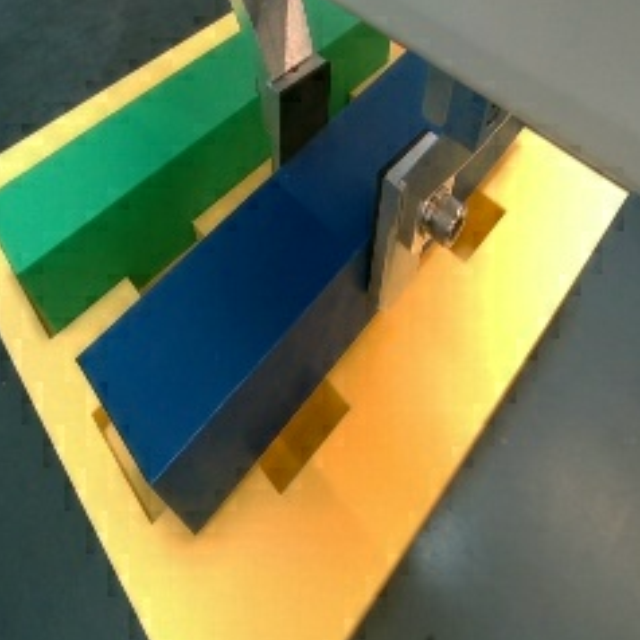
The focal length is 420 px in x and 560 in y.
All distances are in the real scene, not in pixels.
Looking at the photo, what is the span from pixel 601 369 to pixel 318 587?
17.6 centimetres

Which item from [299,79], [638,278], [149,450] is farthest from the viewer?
[638,278]

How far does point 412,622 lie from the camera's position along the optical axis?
166 mm

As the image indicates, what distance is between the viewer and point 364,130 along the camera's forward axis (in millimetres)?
146

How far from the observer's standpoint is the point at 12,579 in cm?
17.2

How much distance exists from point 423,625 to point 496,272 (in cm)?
11.0

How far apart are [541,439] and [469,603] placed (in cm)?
6.9

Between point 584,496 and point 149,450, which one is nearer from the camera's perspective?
point 149,450

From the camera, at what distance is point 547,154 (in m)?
0.21

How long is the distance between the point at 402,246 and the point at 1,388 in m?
0.21

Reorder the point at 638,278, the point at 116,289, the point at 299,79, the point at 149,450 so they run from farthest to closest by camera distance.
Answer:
the point at 638,278, the point at 116,289, the point at 299,79, the point at 149,450

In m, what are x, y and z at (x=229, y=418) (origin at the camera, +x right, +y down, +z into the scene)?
(-0.023, 0.019, 0.107)

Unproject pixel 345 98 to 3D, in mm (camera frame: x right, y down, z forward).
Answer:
(14, -89, 226)

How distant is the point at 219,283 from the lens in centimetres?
11.7

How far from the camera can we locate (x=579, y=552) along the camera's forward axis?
0.581 ft

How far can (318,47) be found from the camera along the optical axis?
0.20 metres

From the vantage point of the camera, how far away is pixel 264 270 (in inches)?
4.69

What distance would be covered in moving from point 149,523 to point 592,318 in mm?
229

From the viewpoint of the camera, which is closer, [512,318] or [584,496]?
[512,318]

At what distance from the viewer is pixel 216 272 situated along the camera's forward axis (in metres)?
0.12

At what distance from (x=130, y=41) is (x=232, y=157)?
0.640 feet

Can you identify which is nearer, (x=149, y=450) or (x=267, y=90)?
(x=149, y=450)

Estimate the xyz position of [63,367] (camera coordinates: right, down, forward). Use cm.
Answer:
(-9.6, 1.3, 15.5)
